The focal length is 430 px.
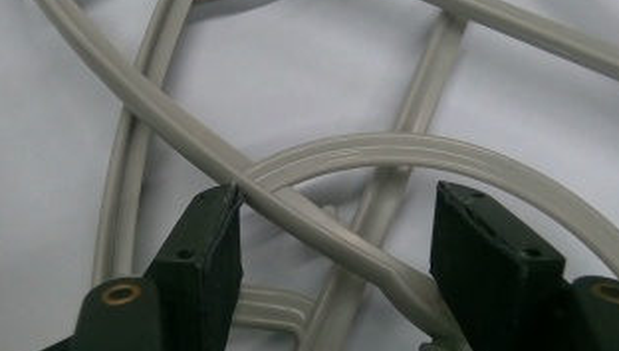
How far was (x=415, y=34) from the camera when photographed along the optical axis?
15.8 centimetres

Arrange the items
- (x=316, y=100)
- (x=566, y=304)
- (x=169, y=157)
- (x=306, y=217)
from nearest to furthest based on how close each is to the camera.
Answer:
(x=566, y=304) → (x=306, y=217) → (x=169, y=157) → (x=316, y=100)

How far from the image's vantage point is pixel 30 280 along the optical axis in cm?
11.1

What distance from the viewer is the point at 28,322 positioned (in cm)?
10.8

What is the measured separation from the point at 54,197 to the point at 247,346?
0.235 feet

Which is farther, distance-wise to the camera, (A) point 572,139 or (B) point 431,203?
(A) point 572,139

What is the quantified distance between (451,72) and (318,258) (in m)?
0.087

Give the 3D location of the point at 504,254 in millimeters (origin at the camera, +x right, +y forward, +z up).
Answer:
(31, 68, -13)

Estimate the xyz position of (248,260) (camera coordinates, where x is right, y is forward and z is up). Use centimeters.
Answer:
(-1.5, 10.6, -2.1)

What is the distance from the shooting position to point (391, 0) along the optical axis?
0.534ft

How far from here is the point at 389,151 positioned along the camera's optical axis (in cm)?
10.4

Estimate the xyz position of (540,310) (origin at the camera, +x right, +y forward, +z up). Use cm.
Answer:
(3.5, 6.7, -2.1)

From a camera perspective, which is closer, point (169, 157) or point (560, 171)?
point (169, 157)

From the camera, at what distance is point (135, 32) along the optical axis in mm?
145

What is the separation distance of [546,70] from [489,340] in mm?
122

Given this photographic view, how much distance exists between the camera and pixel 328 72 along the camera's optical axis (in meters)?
0.148

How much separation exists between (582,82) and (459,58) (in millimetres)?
45

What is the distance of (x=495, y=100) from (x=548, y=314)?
101 mm

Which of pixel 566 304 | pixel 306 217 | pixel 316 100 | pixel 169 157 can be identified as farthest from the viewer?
pixel 316 100

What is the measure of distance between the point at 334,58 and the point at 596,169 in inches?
3.71

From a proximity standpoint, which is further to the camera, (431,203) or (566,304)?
(431,203)

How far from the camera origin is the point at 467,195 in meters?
0.087

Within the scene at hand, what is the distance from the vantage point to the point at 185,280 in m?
0.065
